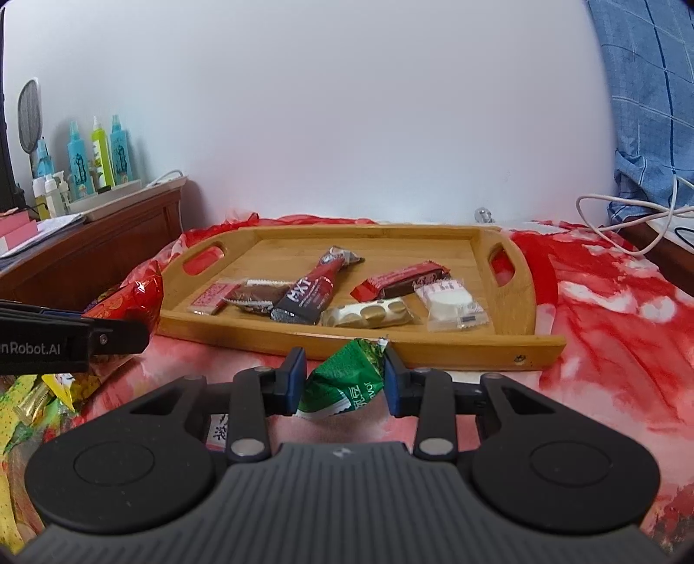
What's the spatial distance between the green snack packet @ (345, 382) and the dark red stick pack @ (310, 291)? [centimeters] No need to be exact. 15 centimeters
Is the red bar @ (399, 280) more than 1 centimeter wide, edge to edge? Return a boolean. True
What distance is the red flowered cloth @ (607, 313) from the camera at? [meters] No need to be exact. 0.22 meters
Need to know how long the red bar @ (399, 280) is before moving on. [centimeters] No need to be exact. 9 centimeters
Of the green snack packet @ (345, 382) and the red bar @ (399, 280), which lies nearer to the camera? The green snack packet
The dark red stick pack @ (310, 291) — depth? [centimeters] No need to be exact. 27 centimeters
